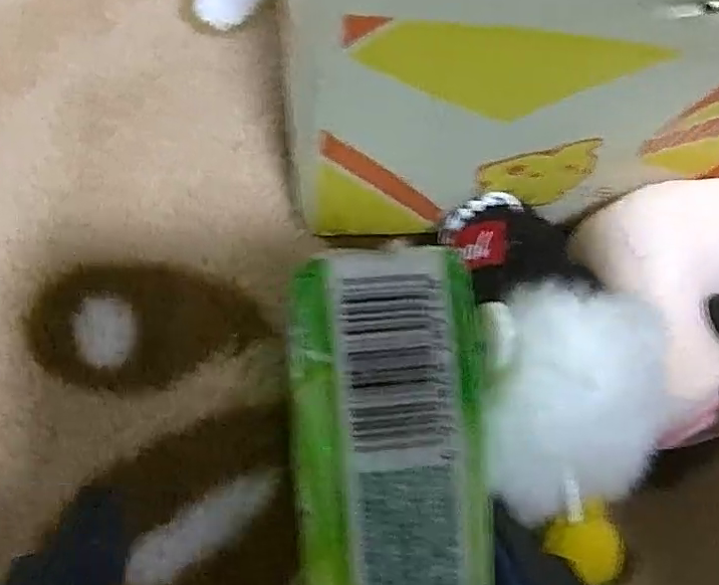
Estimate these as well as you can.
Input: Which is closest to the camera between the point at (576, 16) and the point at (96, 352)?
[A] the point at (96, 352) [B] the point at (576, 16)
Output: B
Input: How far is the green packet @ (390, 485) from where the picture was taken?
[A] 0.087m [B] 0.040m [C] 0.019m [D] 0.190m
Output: A
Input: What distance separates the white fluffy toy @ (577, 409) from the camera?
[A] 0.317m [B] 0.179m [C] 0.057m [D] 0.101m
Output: D
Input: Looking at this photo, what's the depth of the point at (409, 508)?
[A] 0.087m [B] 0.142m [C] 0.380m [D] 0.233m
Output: A
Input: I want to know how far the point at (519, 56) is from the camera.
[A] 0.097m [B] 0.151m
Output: A
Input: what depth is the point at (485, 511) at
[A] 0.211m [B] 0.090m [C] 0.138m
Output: B
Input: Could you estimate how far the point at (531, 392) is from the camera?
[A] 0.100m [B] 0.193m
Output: A
